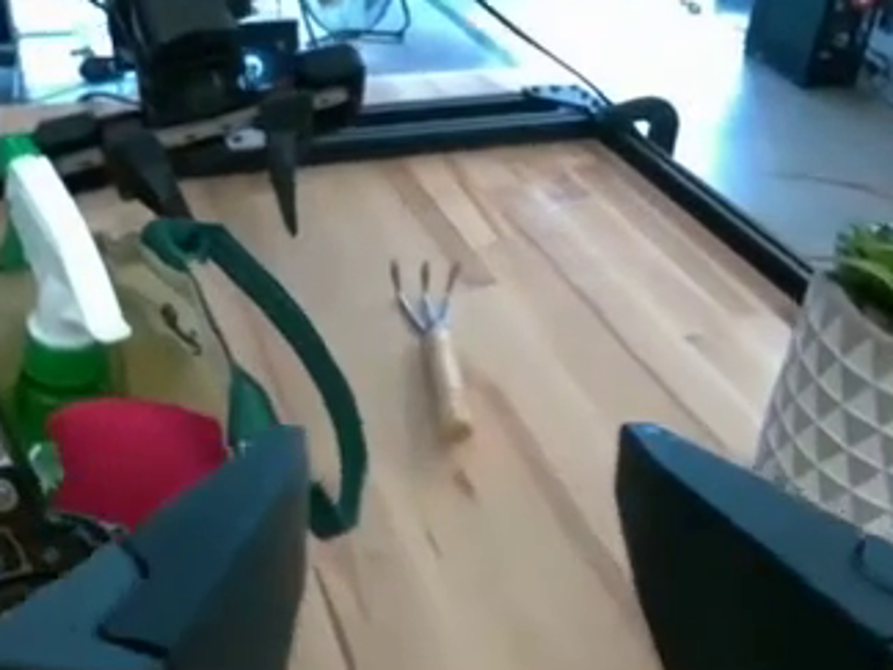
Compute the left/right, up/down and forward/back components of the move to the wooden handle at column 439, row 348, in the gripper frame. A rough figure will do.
0.01 meters right, then 0.14 meters down, then 0.38 meters forward
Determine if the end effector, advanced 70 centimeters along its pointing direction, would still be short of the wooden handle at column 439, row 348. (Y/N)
N
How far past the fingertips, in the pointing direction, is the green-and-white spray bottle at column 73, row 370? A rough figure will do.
Approx. 0.20 meters
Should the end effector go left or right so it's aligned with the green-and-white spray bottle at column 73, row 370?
Left
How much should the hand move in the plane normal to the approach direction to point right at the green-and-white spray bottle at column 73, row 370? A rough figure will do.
0.13 meters left, then 0.07 meters down
